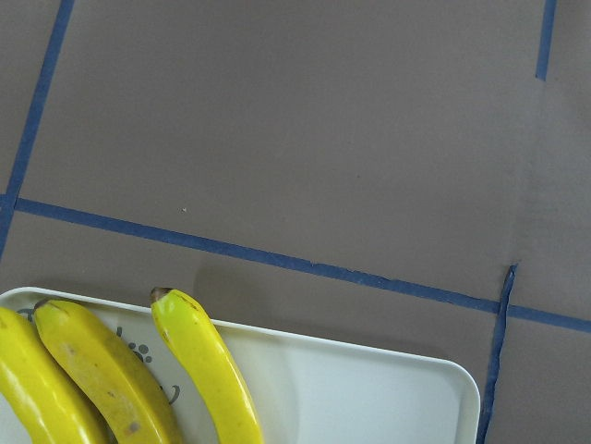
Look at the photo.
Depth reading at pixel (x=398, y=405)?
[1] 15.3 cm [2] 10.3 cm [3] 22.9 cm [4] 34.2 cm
4

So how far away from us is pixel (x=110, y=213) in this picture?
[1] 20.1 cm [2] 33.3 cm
2

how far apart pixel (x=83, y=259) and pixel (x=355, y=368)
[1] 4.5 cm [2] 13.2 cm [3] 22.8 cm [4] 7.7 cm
3

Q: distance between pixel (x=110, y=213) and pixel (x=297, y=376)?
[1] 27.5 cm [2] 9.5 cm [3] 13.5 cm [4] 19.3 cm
4

